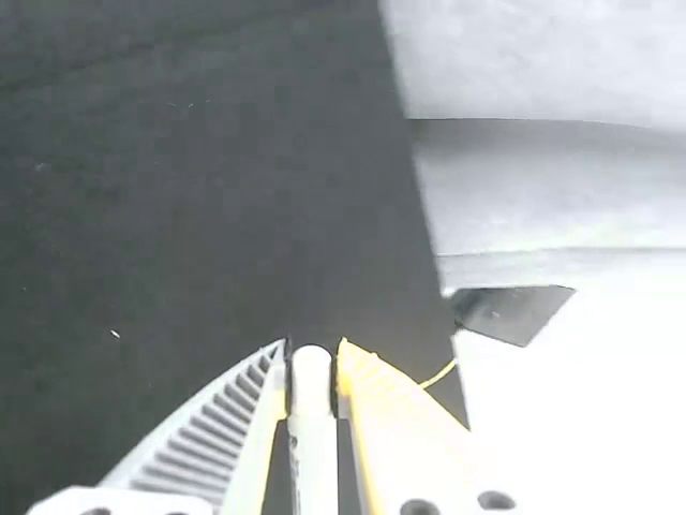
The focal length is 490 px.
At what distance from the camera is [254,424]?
102 mm

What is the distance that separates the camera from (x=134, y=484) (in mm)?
85

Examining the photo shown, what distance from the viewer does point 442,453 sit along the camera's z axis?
0.299ft

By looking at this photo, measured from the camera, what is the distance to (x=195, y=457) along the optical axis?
3.59 inches

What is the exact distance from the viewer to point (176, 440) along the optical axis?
3.68 inches

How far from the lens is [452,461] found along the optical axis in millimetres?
89

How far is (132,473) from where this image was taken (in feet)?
0.28

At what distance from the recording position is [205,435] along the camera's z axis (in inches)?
3.79

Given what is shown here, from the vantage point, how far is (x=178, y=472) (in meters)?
0.09
